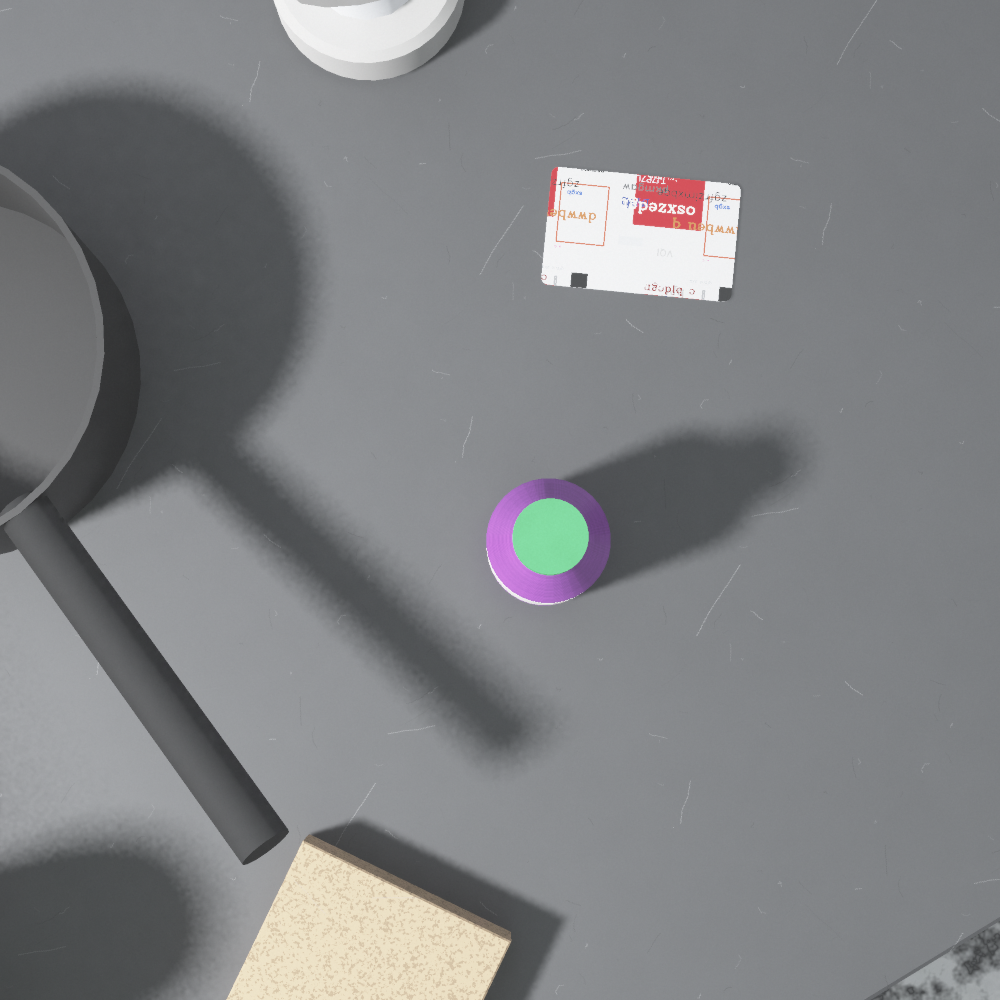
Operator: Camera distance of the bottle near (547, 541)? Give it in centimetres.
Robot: 77.5
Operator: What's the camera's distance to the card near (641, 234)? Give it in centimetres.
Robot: 88.8
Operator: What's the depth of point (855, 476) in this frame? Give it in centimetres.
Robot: 88.1
